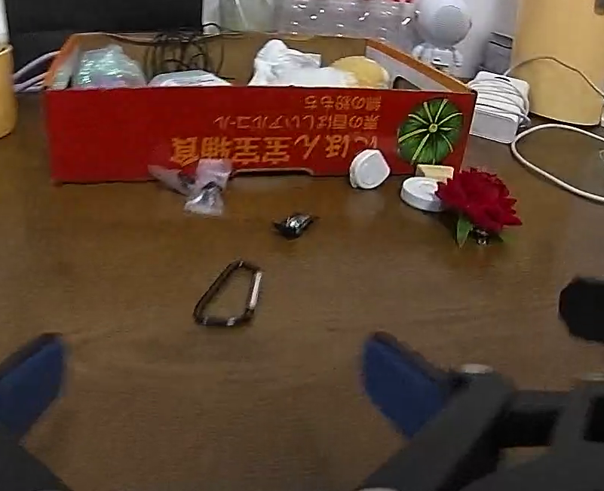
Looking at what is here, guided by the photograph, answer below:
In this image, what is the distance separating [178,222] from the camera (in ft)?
1.124

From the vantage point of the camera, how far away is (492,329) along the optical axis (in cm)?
28.3

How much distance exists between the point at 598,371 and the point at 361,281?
14.0 centimetres

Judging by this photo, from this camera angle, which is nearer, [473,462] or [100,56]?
[473,462]

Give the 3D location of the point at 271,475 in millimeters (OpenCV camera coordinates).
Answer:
(-9, 83, 193)

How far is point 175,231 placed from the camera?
0.335m

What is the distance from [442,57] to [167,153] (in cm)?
52.4

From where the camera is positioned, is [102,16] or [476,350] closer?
[476,350]

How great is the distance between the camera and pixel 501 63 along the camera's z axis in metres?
0.779

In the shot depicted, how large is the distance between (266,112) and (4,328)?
22.8cm

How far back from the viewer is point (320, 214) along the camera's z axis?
1.218ft

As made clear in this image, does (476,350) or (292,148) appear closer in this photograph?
(476,350)

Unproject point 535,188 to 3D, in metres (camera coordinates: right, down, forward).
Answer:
(0.202, -0.046, 0.456)

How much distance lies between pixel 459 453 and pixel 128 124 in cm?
33.5

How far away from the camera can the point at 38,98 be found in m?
0.539

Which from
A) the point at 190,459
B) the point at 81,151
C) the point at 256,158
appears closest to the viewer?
the point at 190,459

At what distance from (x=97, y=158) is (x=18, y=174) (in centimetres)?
7.2

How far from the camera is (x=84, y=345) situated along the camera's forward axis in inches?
9.37

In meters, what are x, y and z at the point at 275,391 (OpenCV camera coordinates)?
(-0.010, 0.061, 0.231)

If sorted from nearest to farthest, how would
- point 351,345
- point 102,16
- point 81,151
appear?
1. point 351,345
2. point 81,151
3. point 102,16

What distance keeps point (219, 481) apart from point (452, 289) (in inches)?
7.00

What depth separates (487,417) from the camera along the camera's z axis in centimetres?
8.6

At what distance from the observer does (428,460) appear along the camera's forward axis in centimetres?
7.4
